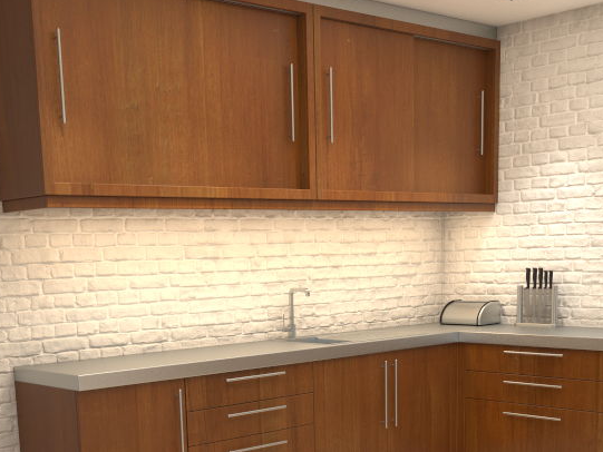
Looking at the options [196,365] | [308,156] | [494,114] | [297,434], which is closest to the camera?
[196,365]

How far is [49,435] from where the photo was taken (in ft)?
14.7

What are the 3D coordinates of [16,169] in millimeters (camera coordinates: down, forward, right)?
(-251, 4584, -1307)

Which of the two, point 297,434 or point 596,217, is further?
point 596,217

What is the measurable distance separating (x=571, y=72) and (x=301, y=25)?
71.6 inches

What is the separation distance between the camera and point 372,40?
5.93m

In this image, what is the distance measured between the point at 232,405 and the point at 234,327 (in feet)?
2.84

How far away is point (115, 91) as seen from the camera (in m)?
4.72

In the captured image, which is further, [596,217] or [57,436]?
[596,217]

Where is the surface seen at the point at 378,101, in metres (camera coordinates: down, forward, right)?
(-0.69, 5.96, 0.44)

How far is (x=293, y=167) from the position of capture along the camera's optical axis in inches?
218

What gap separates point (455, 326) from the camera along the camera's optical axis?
647cm

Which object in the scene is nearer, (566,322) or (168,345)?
(168,345)

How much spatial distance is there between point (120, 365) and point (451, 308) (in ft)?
9.15

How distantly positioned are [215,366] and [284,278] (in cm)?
128

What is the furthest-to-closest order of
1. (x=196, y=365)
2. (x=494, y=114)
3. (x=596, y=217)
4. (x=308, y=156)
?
(x=494, y=114) → (x=596, y=217) → (x=308, y=156) → (x=196, y=365)

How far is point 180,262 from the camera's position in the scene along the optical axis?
544 centimetres

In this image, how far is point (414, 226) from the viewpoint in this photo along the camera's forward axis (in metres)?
6.81

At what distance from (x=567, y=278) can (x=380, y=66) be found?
69.6 inches

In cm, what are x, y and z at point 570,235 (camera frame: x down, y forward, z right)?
(7, 629, 168)

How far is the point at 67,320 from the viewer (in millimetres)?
4939

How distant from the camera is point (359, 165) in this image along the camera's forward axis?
5.83 metres

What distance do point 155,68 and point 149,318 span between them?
4.24 ft
